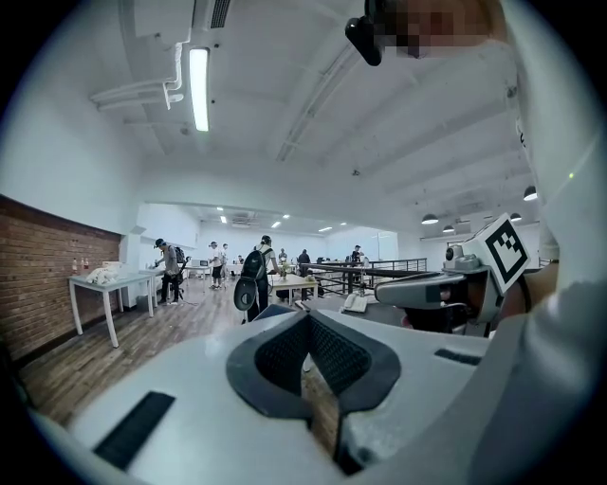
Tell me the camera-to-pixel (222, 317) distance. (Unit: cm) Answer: Somewhere near 231 cm.
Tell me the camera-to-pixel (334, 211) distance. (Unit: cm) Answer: Somewhere near 381 cm.
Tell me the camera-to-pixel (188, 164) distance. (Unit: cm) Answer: Somewhere near 225 cm.
